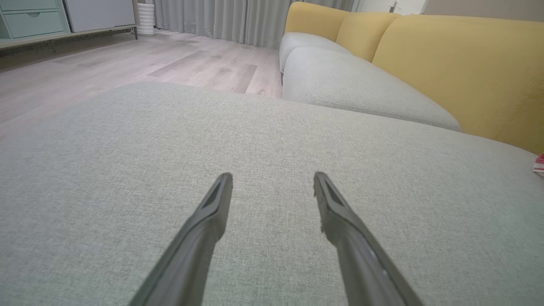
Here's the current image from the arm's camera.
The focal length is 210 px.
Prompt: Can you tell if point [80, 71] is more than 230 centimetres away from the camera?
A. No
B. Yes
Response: A

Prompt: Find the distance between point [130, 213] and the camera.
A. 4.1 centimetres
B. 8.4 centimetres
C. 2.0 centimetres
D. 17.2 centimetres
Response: D

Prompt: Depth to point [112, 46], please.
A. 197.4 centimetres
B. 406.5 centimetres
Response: A

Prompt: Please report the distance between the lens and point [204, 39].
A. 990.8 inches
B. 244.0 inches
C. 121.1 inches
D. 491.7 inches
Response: C

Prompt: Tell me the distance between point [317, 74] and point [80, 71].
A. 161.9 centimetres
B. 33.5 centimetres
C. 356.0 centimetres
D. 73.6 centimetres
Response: A

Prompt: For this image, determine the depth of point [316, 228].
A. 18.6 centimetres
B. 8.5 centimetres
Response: A

